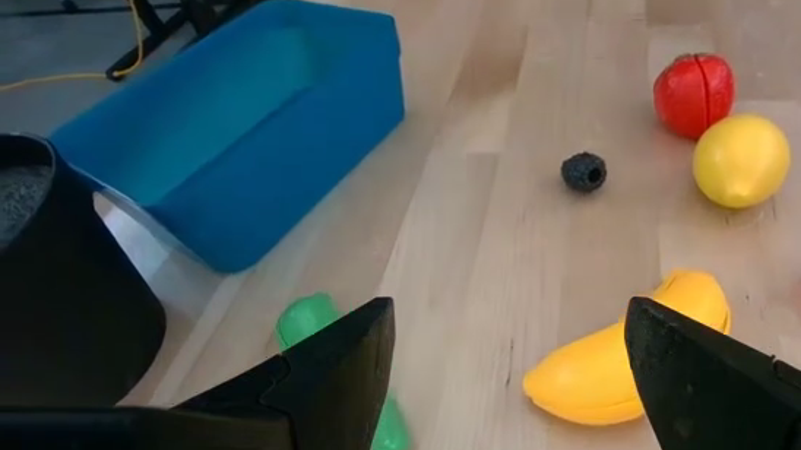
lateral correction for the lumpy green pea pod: left
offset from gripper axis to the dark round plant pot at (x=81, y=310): 17.0 cm to the left; 3.7 cm down
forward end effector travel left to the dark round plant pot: 7.4 cm
